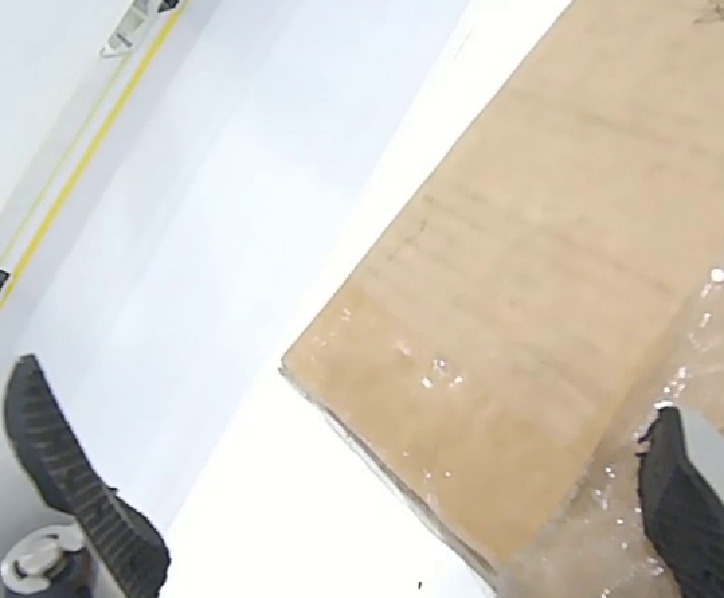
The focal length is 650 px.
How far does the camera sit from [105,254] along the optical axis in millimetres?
2141

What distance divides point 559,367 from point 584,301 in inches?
0.65

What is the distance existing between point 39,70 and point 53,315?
102.5 centimetres

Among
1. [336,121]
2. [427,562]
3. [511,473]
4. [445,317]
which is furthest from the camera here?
[336,121]

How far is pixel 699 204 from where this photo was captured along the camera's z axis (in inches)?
5.44

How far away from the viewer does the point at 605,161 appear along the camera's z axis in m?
0.158

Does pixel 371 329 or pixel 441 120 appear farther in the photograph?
pixel 441 120

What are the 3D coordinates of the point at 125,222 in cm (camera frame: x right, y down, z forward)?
(-76.3, -24.4, 216.2)

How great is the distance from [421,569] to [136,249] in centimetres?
190.1

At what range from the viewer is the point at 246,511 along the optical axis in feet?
1.251

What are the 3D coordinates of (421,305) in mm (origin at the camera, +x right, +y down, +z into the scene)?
(15, 2, 166)

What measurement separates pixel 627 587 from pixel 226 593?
0.321m

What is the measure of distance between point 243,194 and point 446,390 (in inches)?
68.57

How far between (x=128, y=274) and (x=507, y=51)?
1.740 metres

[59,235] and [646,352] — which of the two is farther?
[59,235]

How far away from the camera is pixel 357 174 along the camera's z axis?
5.216ft

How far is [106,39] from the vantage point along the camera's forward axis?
8.902ft

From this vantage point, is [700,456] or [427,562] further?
[427,562]

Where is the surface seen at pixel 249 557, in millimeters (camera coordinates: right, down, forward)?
(-66, 150, 364)

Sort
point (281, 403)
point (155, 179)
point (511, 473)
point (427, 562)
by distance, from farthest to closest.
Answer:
point (155, 179) → point (281, 403) → point (427, 562) → point (511, 473)

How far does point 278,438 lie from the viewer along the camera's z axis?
396 mm

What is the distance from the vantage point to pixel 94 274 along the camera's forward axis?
83.33 inches

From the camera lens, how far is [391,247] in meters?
0.182
